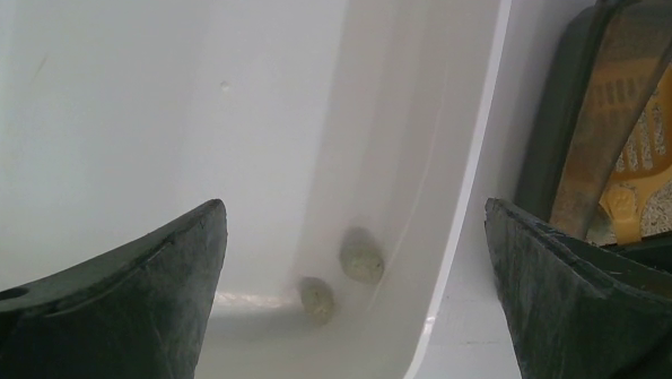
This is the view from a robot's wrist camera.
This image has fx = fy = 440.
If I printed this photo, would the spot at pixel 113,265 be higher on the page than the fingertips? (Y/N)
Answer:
N.
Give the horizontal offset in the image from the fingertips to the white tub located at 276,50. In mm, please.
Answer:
Best guess: 61 millimetres left.
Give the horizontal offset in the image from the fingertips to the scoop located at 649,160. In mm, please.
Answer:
Best guess: 241 millimetres right.
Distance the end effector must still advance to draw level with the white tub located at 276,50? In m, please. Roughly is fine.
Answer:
The white tub located at 276,50: 0.19 metres.
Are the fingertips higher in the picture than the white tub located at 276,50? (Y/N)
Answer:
N.
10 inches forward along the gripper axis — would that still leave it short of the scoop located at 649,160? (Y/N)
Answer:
N
